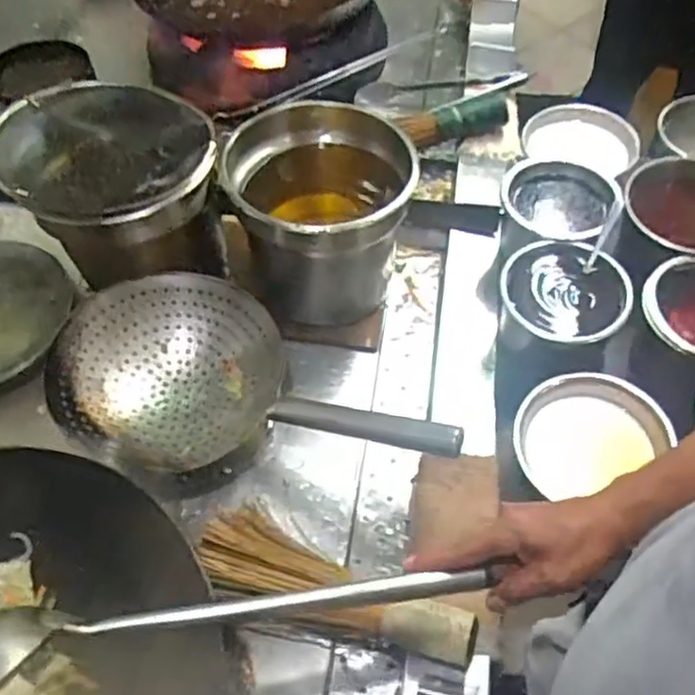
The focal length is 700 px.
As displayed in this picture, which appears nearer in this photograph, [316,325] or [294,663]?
[294,663]

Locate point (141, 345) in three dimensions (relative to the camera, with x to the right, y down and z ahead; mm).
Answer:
(-245, -3, 884)

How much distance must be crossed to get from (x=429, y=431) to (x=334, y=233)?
0.24m

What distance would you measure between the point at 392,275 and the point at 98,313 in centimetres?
39.0

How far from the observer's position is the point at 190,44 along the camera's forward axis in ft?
3.92

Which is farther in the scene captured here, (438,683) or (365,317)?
(365,317)

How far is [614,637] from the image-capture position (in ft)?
1.23

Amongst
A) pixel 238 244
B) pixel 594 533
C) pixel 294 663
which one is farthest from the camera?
pixel 238 244

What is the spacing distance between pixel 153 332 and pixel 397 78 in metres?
0.66

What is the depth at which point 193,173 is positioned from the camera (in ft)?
2.77

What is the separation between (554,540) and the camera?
0.52 metres

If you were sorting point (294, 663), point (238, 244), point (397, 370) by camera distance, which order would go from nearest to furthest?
point (294, 663) < point (397, 370) < point (238, 244)

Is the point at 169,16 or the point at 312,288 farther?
the point at 169,16

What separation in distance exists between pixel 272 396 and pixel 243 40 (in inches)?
26.28

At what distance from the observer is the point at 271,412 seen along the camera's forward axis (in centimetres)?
79.8

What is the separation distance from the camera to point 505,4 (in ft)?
4.17

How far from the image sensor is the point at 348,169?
3.292 feet

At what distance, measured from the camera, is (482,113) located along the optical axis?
112.3cm

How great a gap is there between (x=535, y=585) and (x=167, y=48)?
1069 mm

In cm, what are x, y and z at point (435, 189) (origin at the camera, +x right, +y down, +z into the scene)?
(14.1, -25.2, 110.8)

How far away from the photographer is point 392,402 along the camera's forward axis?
90.9 cm

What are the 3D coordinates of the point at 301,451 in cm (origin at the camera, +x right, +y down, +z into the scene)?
(-5.3, 12.4, 85.4)

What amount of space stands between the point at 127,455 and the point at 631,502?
20.42 inches
